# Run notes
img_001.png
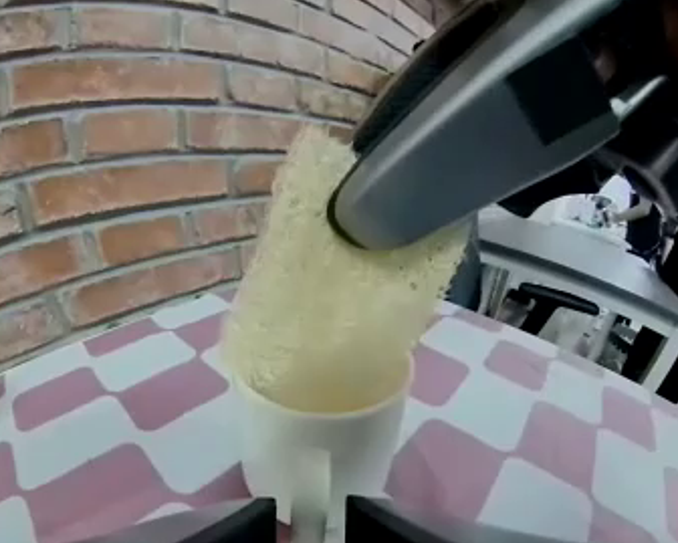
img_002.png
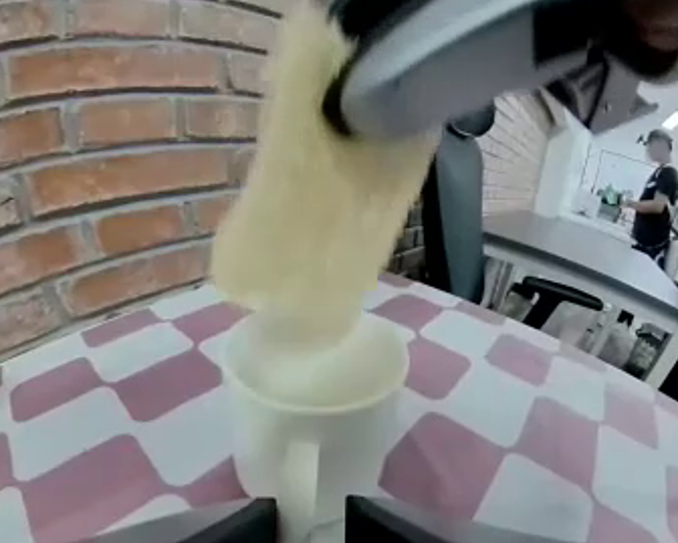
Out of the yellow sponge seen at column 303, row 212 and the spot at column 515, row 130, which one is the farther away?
spot at column 515, row 130
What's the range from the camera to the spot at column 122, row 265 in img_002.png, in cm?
32.1
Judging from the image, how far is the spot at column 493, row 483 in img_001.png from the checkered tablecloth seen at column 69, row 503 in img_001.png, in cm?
28.3
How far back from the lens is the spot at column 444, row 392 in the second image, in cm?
24.4
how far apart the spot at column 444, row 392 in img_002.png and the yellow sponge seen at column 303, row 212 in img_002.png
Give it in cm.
21.4
